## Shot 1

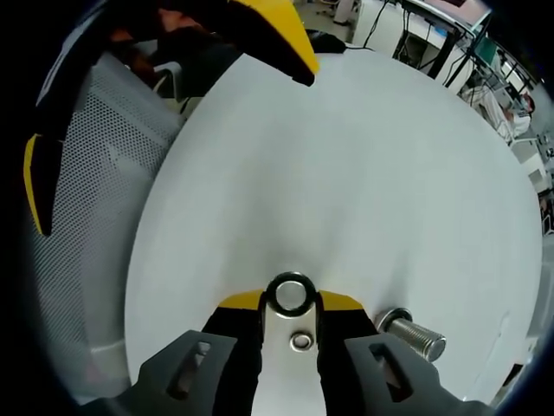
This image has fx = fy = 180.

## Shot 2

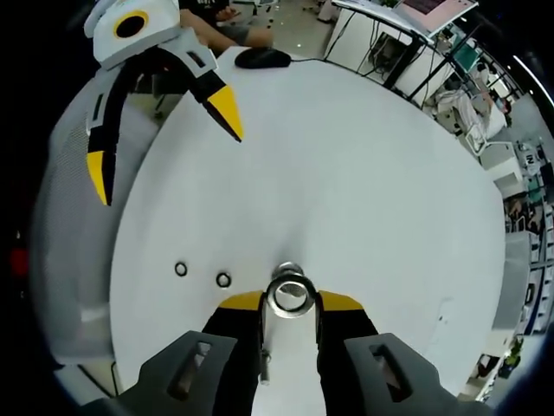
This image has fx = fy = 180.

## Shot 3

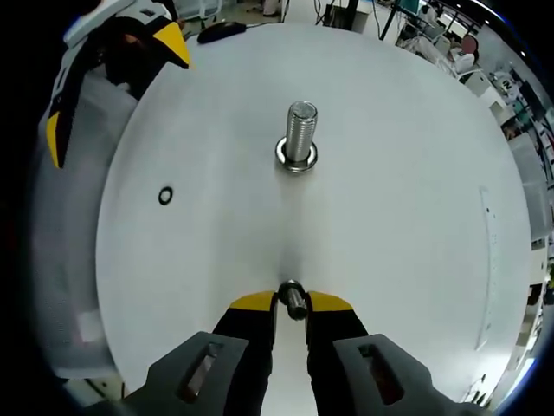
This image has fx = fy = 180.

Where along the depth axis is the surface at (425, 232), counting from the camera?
Approx. 5.9in
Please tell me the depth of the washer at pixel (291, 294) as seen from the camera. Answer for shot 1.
Approx. 5.0in
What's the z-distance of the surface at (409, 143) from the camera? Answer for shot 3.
Approx. 6.9in
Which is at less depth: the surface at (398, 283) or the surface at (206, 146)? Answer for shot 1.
The surface at (398, 283)
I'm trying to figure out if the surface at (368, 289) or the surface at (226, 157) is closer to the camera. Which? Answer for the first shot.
The surface at (368, 289)
